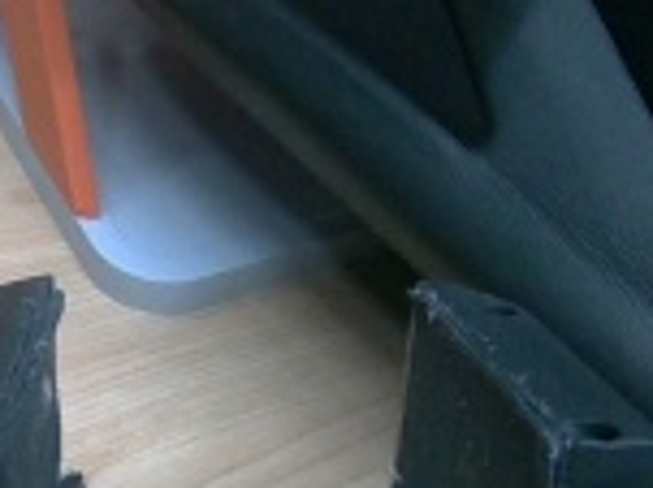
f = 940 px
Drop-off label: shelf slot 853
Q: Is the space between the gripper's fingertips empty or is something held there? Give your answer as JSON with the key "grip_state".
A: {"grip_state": "empty"}
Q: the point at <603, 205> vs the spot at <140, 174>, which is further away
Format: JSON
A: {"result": "spot at <140, 174>"}
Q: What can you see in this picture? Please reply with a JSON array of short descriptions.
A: ["two dark gripper jaws", "orange upright piece", "pale grey flat surface with a rounded corner", "large dark slanted object", "light wood-grain surface"]
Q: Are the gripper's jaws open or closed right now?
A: The gripper is open, with a wide gap between its two dark jaws.
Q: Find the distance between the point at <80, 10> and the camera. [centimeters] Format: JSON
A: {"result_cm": 31.8}
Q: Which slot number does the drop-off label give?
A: The label gives shelf slot 853.
